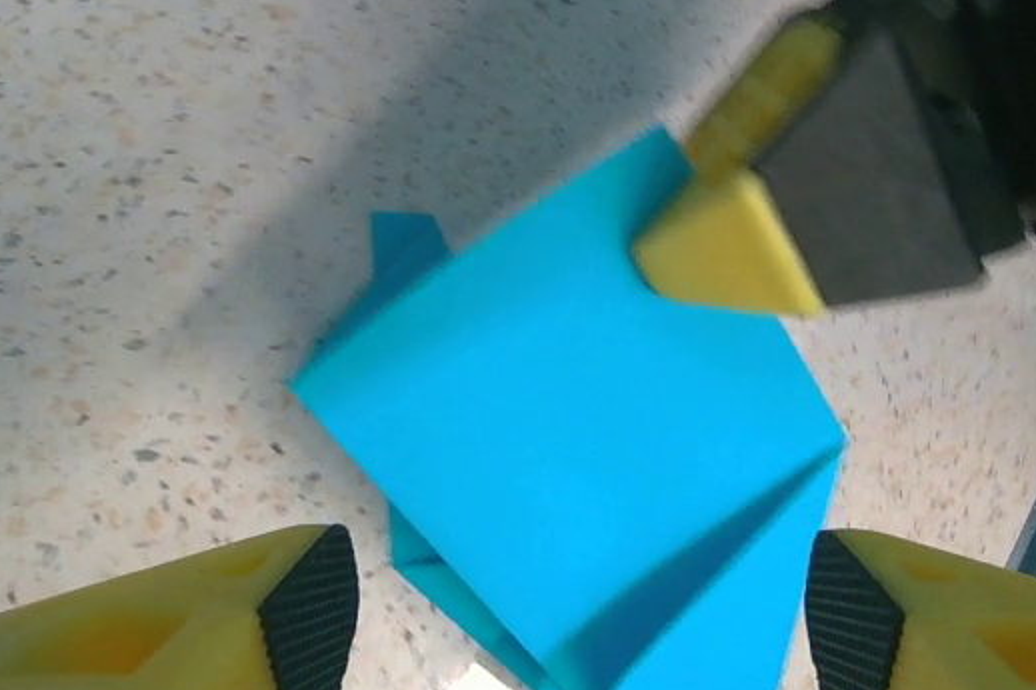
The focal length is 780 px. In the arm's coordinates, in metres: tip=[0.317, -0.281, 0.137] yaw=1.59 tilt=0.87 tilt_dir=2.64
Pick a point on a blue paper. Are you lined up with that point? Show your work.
Blue paper: pixel (603, 457)
Spot straight below the gripper: (332, 520)
Error right in the image: about 0.048 m
Error up in the image: about 0.016 m
Image right, in the arm's axes = (cos(yaw), sin(yaw)) = (cos(1.59), sin(1.59)) = (-0.019, 1.000)
Image up, in the arm's axes = (-sin(yaw), cos(yaw)) = (-1.000, -0.019)
Move = error right * image right + error up * image up = 0.048 * (-0.019, 1.000) + 0.016 * (-1.000, -0.019) = (-0.017, 0.048) m
Goal = tip + move = (0.317, -0.281) + (-0.017, 0.048) = (0.300, -0.233) m
Length of the move = sqrt((-0.017)^2 + 0.048^2) = 0.051 m
Lined up (within 0.02 m)? 0.051 >= 0.02, so no
